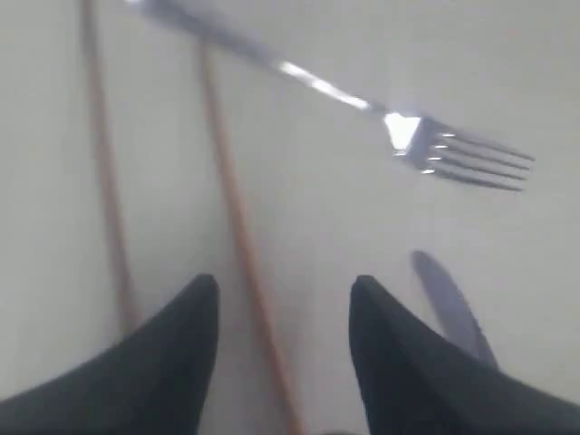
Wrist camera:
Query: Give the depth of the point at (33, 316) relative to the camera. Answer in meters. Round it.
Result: 0.19
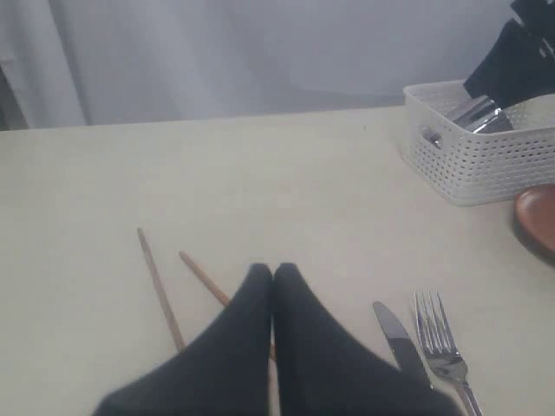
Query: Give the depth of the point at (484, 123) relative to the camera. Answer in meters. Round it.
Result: 0.46
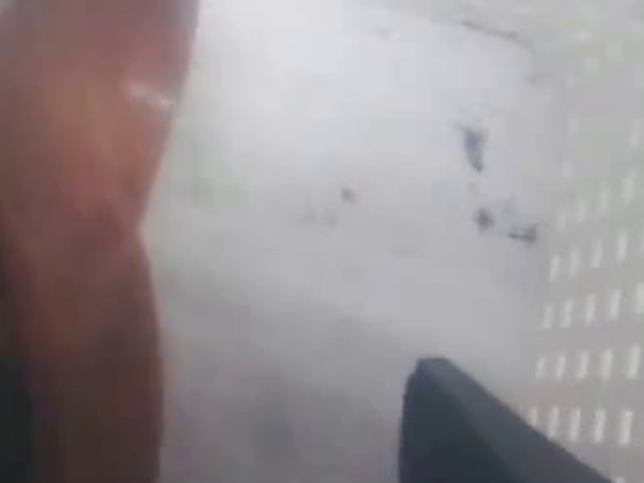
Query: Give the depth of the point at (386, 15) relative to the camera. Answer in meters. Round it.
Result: 0.18
